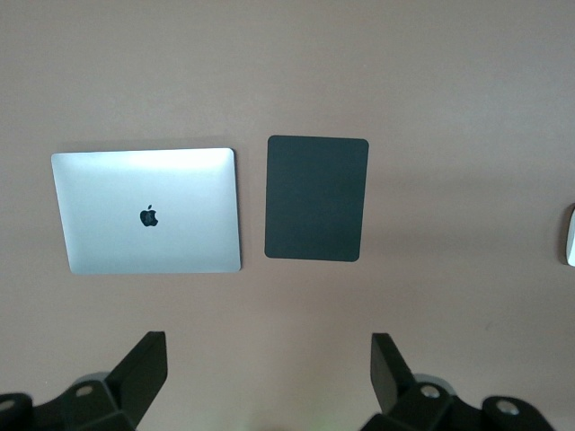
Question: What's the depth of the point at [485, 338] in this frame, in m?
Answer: Around 0.635 meters.

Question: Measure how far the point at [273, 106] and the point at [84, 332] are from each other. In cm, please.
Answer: Roughly 53.6 centimeters.

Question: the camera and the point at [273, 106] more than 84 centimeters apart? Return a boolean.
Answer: False

